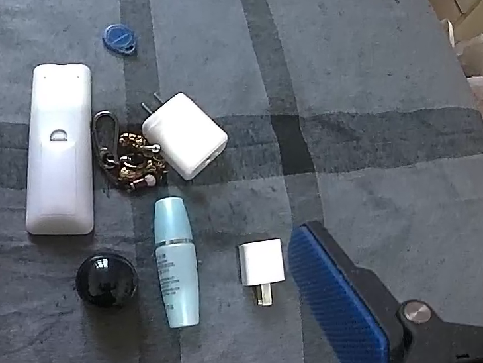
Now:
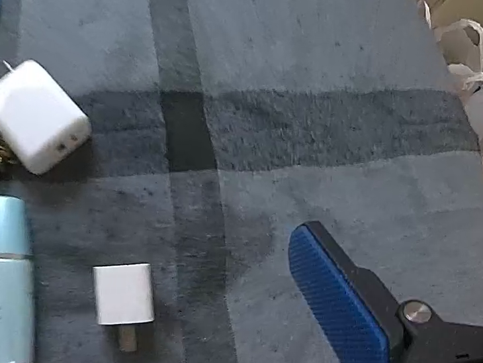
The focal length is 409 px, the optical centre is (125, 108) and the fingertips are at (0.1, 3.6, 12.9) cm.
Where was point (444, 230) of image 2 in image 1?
[472, 212]
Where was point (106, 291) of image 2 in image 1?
[251, 261]
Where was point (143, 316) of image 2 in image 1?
[279, 276]
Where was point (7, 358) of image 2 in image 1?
[182, 319]
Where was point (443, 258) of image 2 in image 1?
[473, 234]
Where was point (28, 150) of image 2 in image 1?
[185, 162]
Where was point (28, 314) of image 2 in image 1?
[195, 284]
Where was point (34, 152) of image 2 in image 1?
[192, 164]
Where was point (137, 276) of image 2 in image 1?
[273, 248]
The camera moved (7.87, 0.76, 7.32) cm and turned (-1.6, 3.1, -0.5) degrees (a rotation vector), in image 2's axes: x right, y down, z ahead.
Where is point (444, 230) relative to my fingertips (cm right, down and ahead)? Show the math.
In image 1: (472, 212)
Lens distortion: too large to triangulate
Depth by eye ≈ 20.6 cm
Right of the camera ≈ 21.9 cm
Down from the camera ≈ 8.3 cm
From the fingertips = (right, down, depth) - fingertips = (21.9, 8.3, 20.6) - (0.1, 3.6, 12.9) = (21.8, 4.7, 7.7) cm
Between the fingers? no
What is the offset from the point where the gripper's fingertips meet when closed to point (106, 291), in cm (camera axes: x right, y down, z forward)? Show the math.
In image 1: (251, 261)
Lens distortion: too large to triangulate
Depth by eye ≈ 17.8 cm
Right of the camera ≈ -0.9 cm
Down from the camera ≈ 8.6 cm
From the fingertips = (right, down, depth) - fingertips = (-0.9, 8.6, 17.8) - (0.1, 3.6, 12.9) = (-1.0, 5.0, 4.9) cm
Between the fingers? no
